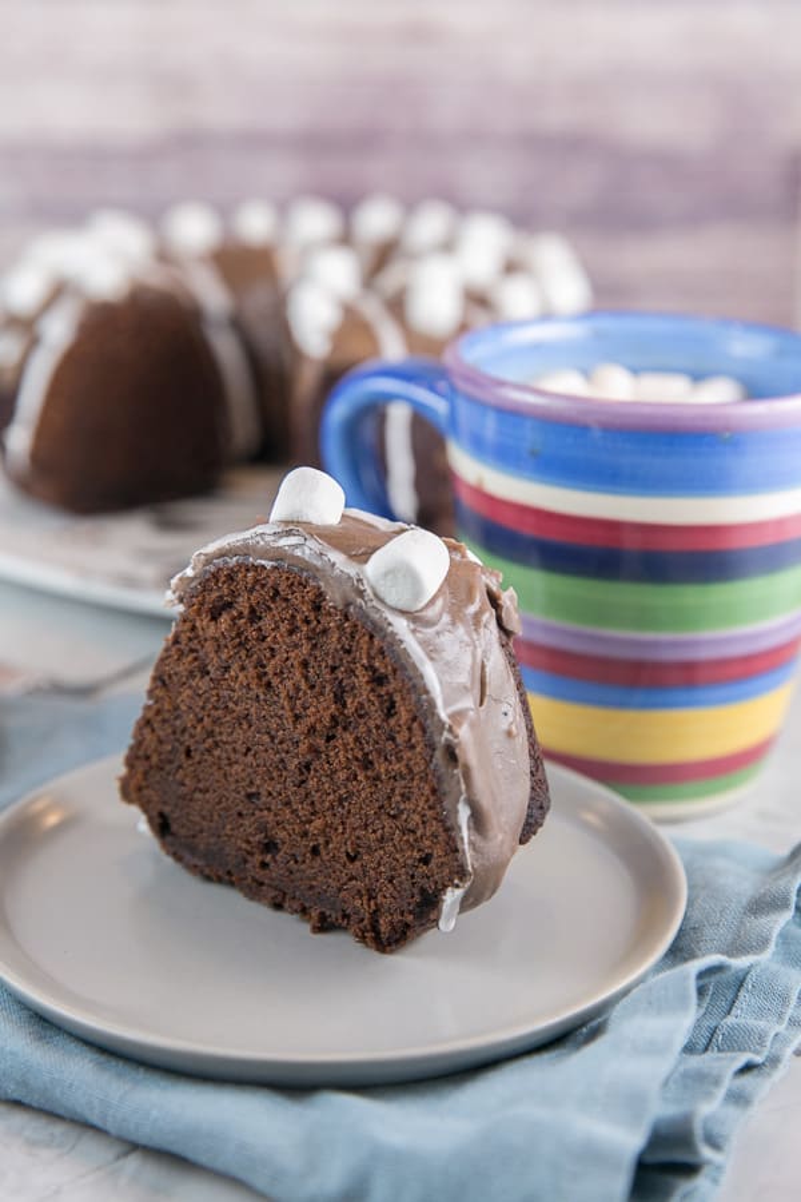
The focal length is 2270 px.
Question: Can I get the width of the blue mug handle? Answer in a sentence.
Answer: In reality, the blue mug handle is 1.4 inches wide.

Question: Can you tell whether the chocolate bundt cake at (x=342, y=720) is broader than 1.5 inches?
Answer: yep

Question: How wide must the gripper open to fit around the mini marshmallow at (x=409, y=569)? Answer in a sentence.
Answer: Side to side, the width of the mini marshmallow at (x=409, y=569) is about 0.5 inches.

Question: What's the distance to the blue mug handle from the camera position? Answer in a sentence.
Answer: Seen from the camera, the blue mug handle lies at a depth of 21.6 inches.

